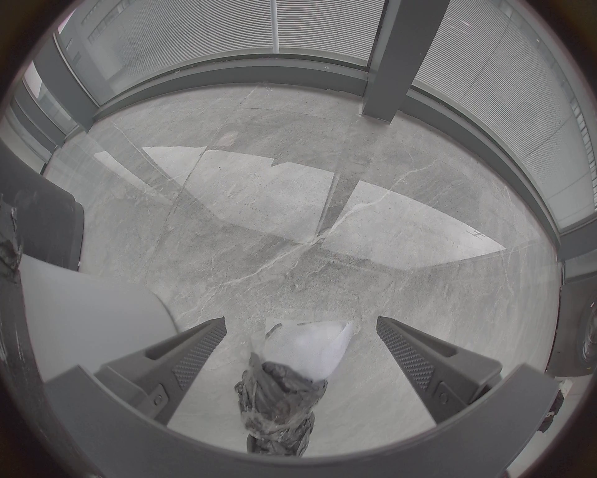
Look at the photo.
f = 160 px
[INFO] point (361, 134) depth from viewpoint: 26cm
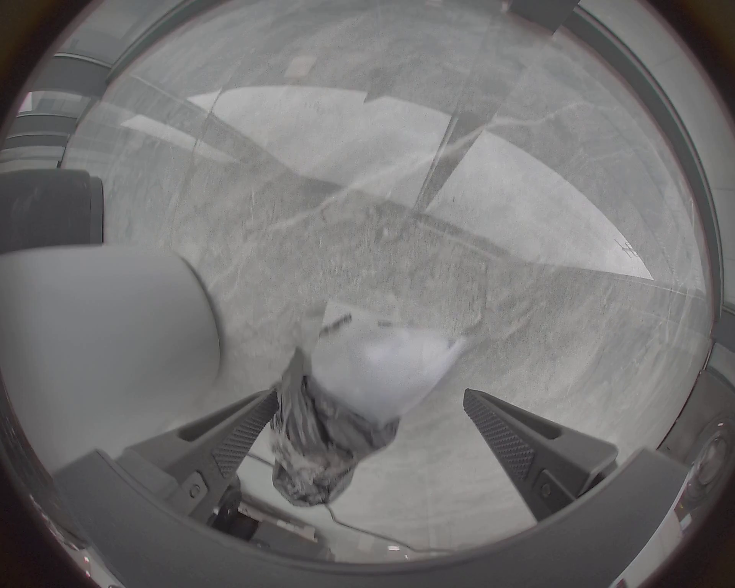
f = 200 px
[INFO] point (452, 447) depth from viewpoint: 17cm
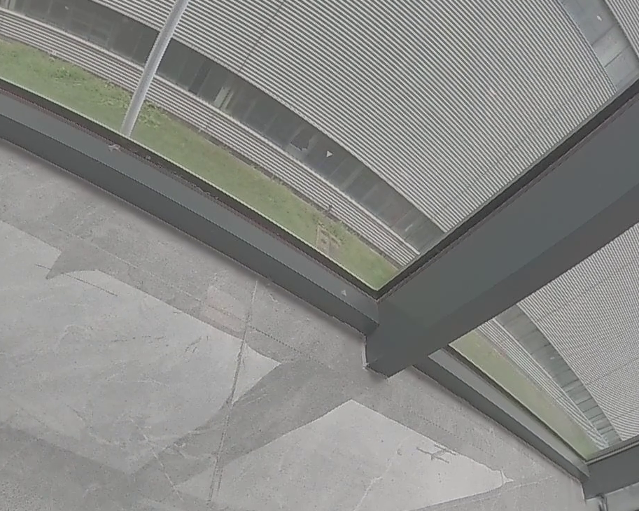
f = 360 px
[INFO] point (401, 295) depth from viewpoint: 72cm
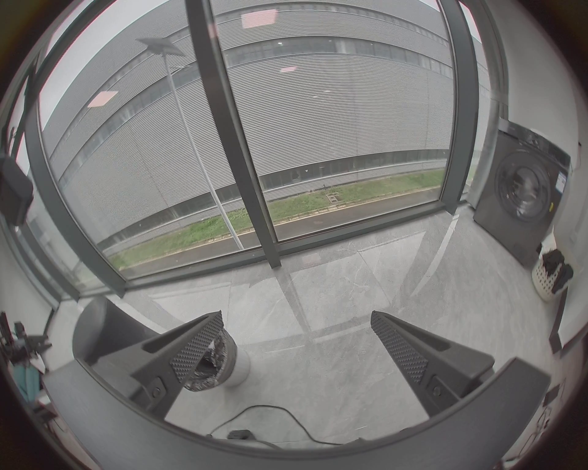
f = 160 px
[INFO] point (367, 328) depth from viewpoint: 57cm
